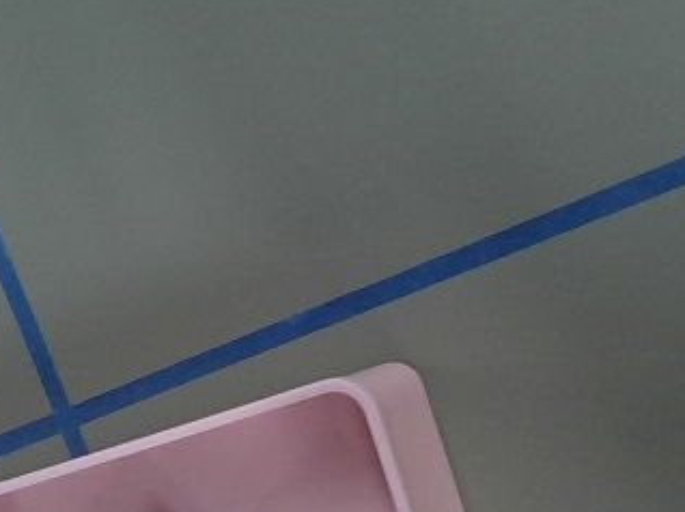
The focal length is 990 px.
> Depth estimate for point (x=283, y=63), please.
around 421 mm
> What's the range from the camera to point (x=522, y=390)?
around 400 mm
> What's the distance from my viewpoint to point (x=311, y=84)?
around 418 mm
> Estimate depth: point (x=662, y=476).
around 386 mm
